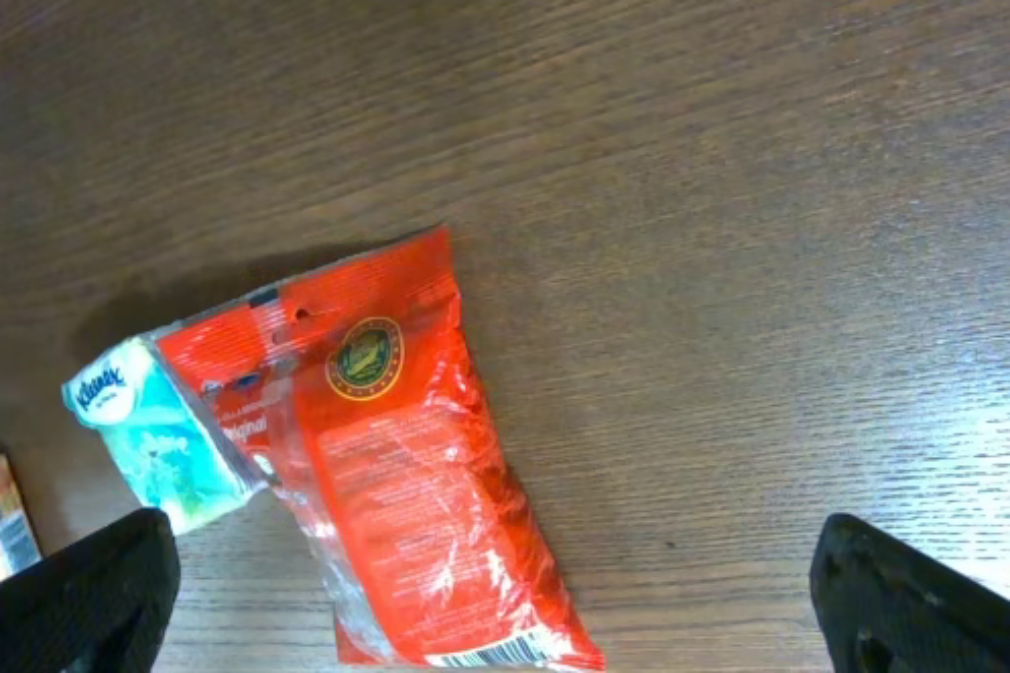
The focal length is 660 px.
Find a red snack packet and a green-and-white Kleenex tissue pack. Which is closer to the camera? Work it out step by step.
Red snack packet: pixel (328, 358), depth ≈ 21.7 cm
Green-and-white Kleenex tissue pack: pixel (194, 478), depth ≈ 23.9 cm
Depths: 21.7 < 23.9
Closer to the camera: red snack packet
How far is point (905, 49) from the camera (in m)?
0.172
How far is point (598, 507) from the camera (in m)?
0.233
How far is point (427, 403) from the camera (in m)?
0.204
